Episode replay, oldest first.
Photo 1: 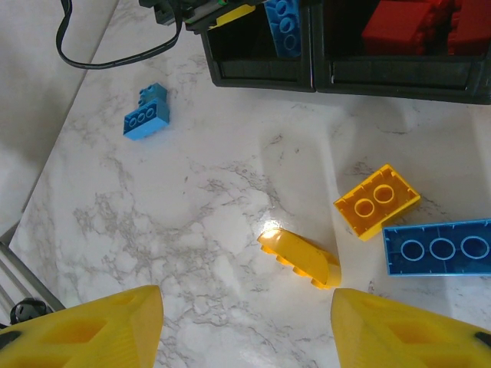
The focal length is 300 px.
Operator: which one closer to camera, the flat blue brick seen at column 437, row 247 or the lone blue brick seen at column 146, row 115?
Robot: The flat blue brick.
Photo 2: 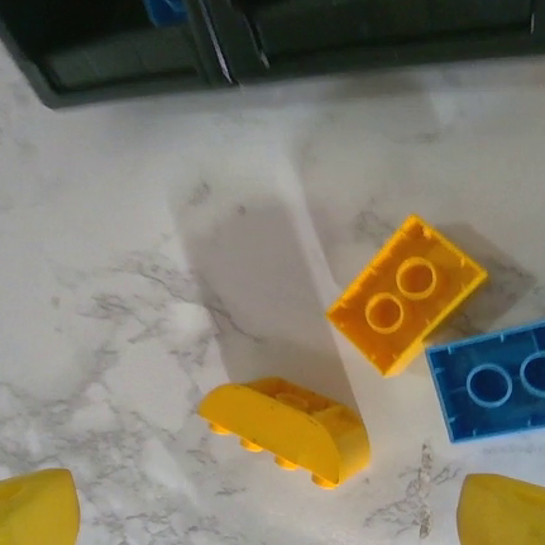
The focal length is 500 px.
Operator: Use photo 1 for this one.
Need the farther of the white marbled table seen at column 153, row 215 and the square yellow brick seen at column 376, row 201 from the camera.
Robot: The white marbled table.
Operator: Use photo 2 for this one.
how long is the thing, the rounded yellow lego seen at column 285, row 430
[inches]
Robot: ~2.5 inches.
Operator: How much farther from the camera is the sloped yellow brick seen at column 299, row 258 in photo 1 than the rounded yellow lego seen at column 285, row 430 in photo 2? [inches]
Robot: 1.5 inches.
